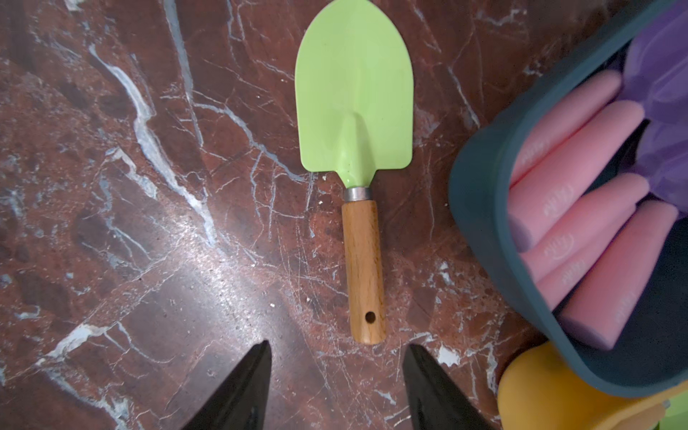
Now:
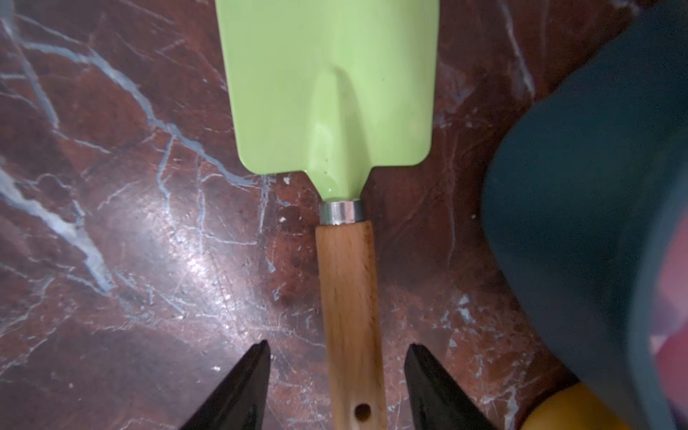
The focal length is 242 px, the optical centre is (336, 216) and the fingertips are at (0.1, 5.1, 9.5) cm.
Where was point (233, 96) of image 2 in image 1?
[299, 128]
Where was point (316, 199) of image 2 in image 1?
[342, 189]
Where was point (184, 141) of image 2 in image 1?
[267, 154]
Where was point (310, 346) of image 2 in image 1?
[335, 294]
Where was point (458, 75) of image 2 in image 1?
[429, 116]
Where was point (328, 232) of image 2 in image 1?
[349, 205]
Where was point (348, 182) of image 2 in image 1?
[361, 177]
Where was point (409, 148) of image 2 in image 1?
[398, 158]
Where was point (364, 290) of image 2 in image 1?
[371, 240]
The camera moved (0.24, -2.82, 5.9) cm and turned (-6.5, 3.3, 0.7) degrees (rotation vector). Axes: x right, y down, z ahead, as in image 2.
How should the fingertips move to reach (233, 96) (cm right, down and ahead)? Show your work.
Same point in image 1: (299, 128)
Lens distortion: small
Without the rotation = (299, 128) rotated by (6.5, -3.3, -0.7) degrees = (281, 95)
Parallax in x = 281 − 233 = 48 px
Pixels from centre = 281 − 336 = -55 px
Depth = (focal length × move right − pixels from centre × move ahead) / parallax = (242 × 0.24 − (-55) × 5.9) / 48 = (58.08 − (-324.5)) / 48 = 382.58 / 48 = 8.0 cm
Right of the camera ≈ -3.4 cm
Down from the camera ≈ -3.7 cm
From the fingertips = (right, down, depth) − fingertips = (-3.4, -3.7, 8.0) − (0.1, 5.1, 9.5) = (-3.5, -8.8, -1.5) cm
Is that point where the fingertips would close? no
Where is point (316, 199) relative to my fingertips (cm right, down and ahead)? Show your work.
Same point in image 1: (342, 189)
Lens distortion: small
Without the rotation = (342, 189) rotated by (6.5, -3.3, -0.7) degrees = (328, 161)
Parallax in y = 161 − 199 = -38 px
Pixels from centre = 161 − 216 = -55 px
Depth = (focal length × move down − pixels from centre × move ahead) / parallax = (242 × (-2.82) − (-55) × 5.9) / (-38) = (-682.44 − (-324.5)) / (-38) = -357.94 / (-38) = 9.4 cm
Right of the camera = (x − centre x) × depth / focal length = (316 − 336) × 9.4 / 242 = -0.8 cm
Down from the camera = (y − centre y) × depth / focal length = (199 − 216) × 9.4 / 242 = -0.7 cm
From the fingertips = (right, down, depth) − fingertips = (-0.8, -0.7, 9.4) − (0.1, 5.1, 9.5) = (-0.9, -5.8, -0.1) cm
Is that point where the fingertips would close? no
